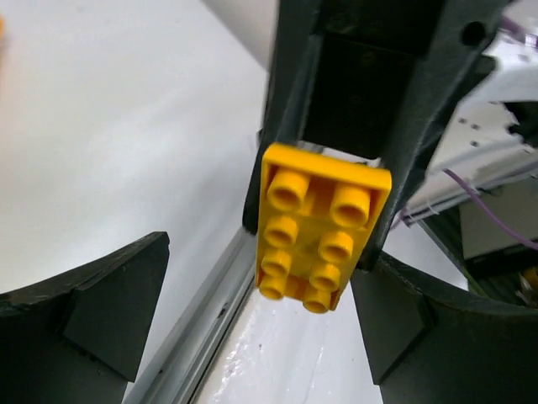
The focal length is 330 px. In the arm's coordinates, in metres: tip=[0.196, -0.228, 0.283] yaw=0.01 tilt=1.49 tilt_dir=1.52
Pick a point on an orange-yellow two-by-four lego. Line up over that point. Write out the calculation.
Orange-yellow two-by-four lego: pixel (322, 202)
Going straight down, the gripper lands at: (255, 242)
Offset right in the image: about -0.020 m (measured parallel to the ground, though from here the point appears right of the landing spot)
Offset up in the image: about -0.018 m (measured parallel to the ground, though from here the point appears above the landing spot)
Image right, in the arm's axes = (cos(yaw), sin(yaw)) = (cos(0.01), sin(0.01)) = (1.000, 0.010)
Image up, in the arm's axes = (-sin(yaw), cos(yaw)) = (-0.010, 1.000)
Move = offset right * image right + offset up * image up = -0.020 * (1.000, 0.010) + (-0.018) * (-0.010, 1.000) = (-0.020, -0.018) m
Target = tip + move = (0.196, -0.228) + (-0.020, -0.018) = (0.176, -0.246) m
Length of the move = sqrt((-0.020)^2 + (-0.018)^2) = 0.027 m
Lined up already (within 0.02 m)? 0.027 >= 0.02, so no
